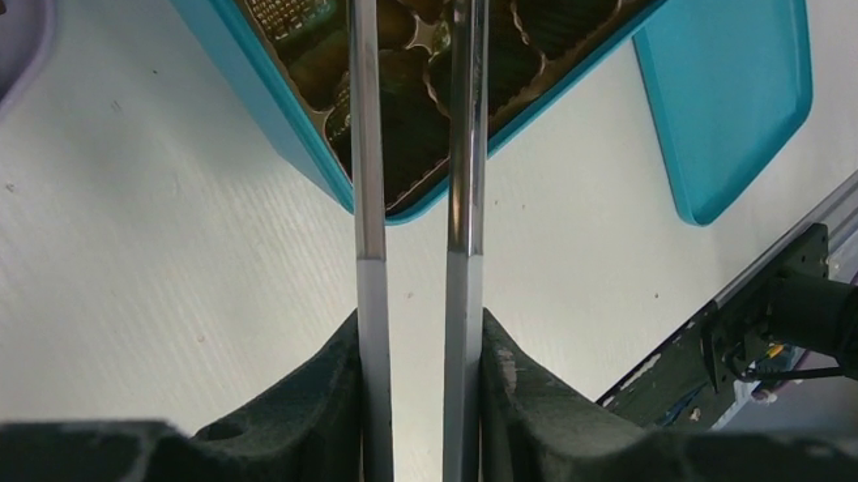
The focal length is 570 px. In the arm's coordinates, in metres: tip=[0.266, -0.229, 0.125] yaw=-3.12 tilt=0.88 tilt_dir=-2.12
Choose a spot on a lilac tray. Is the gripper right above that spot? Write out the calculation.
Lilac tray: pixel (11, 35)
Going straight down, the gripper lands at: (279, 250)
Offset right in the picture ≈ -0.086 m
Offset up in the picture ≈ 0.080 m
Picture right, in the arm's axes = (cos(yaw), sin(yaw)) = (cos(-3.12), sin(-3.12)) = (-1.000, -0.022)
Picture up, in the arm's axes = (-sin(yaw), cos(yaw)) = (0.022, -1.000)
Move = offset right × picture right + offset up × picture up = -0.086 × (-1.000, -0.022) + 0.080 × (0.022, -1.000) = (0.088, -0.078) m
Target = tip + move = (0.266, -0.229) + (0.088, -0.078) = (0.354, -0.307) m
Length of the move = √(0.088² + (-0.078)²) = 0.118 m
Lined up (within 0.02 m)? 0.118 ≥ 0.02, so no
